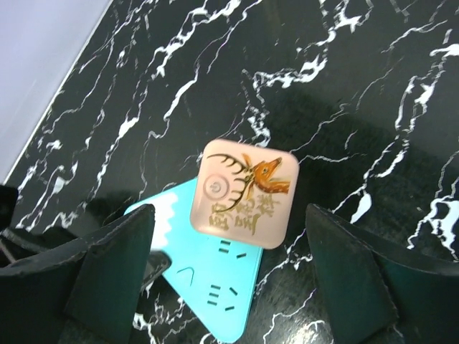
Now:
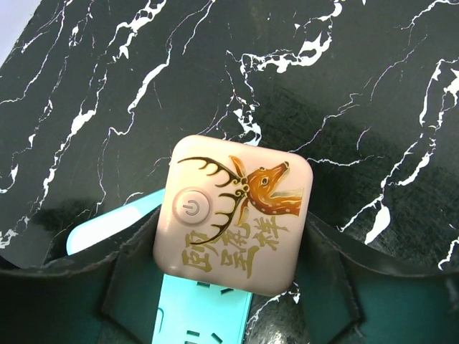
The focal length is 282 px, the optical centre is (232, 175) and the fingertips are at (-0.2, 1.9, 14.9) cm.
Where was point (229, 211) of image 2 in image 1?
[241, 190]
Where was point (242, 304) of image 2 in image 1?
[252, 266]
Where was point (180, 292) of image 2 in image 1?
[206, 254]
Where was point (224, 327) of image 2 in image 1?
[239, 283]
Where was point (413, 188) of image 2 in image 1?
[389, 179]
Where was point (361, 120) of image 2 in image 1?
[349, 125]
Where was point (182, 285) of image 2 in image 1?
[208, 249]
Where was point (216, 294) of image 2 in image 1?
[233, 258]
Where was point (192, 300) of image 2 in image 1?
[215, 261]
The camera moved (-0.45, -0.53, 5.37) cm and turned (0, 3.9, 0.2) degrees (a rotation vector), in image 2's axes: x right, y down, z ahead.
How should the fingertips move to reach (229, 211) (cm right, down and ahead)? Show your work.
In image 1: (241, 190)
Lens distortion: small
Without the rotation = (241, 190) rotated by (0, -3.9, -0.2) degrees = (222, 190)
Parallax in y = 190 - 211 = -21 px
Pixels from centre = 190 - 175 = 15 px
Depth = (focal length * move down - pixels from centre * move ahead) / parallax = (282 * (-0.53) - 15 * 5.37) / (-21) = (-149.46 - 80.55) / (-21) = -230.01 / (-21) = 11.0 cm
Right of the camera = (x - centre x) * depth / focal length = (229 - 232) * 11.0 / 282 = -0.1 cm
Down from the camera = (y - centre y) * depth / focal length = (211 - 175) * 11.0 / 282 = 1.4 cm
Offset = (right, down, depth) - fingertips = (-0.1, 1.4, 11.0) - (-0.2, 1.9, 14.9) = (0.1, -0.5, -3.9) cm
Between the fingers? no
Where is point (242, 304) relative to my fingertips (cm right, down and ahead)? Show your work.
In image 1: (252, 266)
Lens distortion: small
Without the rotation = (252, 266) rotated by (0, -3.9, -0.2) degrees = (233, 266)
Parallax in y = 266 - 304 = -38 px
Pixels from centre = 266 - 175 = 91 px
Depth = (focal length * move down - pixels from centre * move ahead) / parallax = (282 * (-0.53) - 91 * 5.37) / (-38) = (-149.46 - 488.67) / (-38) = -638.13 / (-38) = 16.8 cm
Right of the camera = (x - centre x) * depth / focal length = (242 - 232) * 16.8 / 282 = 0.6 cm
Down from the camera = (y - centre y) * depth / focal length = (304 - 175) * 16.8 / 282 = 7.7 cm
Offset = (right, down, depth) - fingertips = (0.6, 7.7, 16.8) - (-0.2, 1.9, 14.9) = (0.8, 5.8, 1.9) cm
Between the fingers? no
